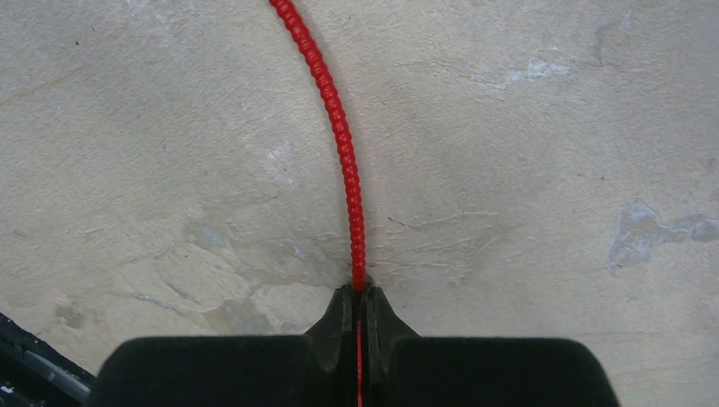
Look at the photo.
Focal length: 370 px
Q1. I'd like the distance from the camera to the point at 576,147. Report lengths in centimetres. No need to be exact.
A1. Roughly 13 centimetres.

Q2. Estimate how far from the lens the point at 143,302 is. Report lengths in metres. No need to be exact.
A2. It's roughly 0.16 metres from the lens.

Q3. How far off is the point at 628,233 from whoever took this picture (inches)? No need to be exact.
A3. That's 6 inches.

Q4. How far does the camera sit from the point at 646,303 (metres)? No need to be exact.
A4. Somewhere near 0.16 metres.

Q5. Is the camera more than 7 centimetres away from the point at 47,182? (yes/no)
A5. Yes.

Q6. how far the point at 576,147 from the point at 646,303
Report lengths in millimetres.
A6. Best guess: 86 millimetres.

